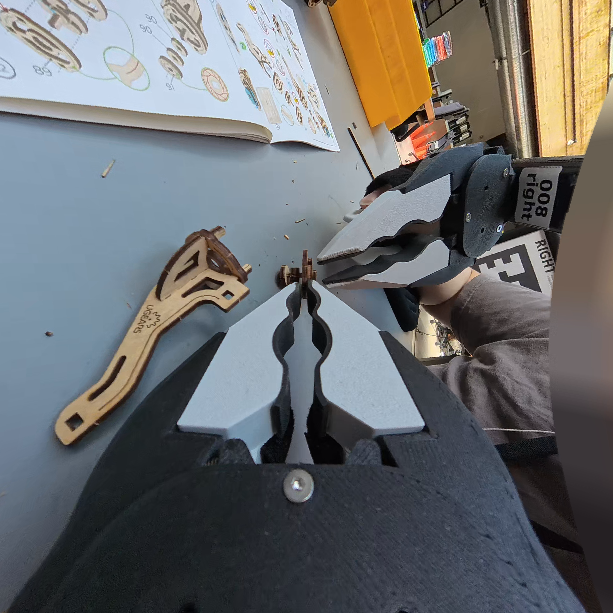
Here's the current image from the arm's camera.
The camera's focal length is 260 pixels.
<question>From the camera's viewpoint, is the spot at pixel x=170, y=70 closer in than the spot at pixel x=64, y=56? Format: JSON</question>
<answer>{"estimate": false}</answer>
<question>From the camera's viewpoint, is the spot at pixel x=126, y=223 closer in than the spot at pixel x=321, y=449? Format: JSON</question>
<answer>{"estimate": true}</answer>
<question>From the camera's viewpoint, is the spot at pixel x=44, y=95 closer in than the spot at pixel x=199, y=6? Format: JSON</question>
<answer>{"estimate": true}</answer>
<question>Estimate the camera's range to the spot at pixel x=299, y=150. [meters] Roughly is fine. Format: JSON</question>
<answer>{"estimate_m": 0.23}</answer>
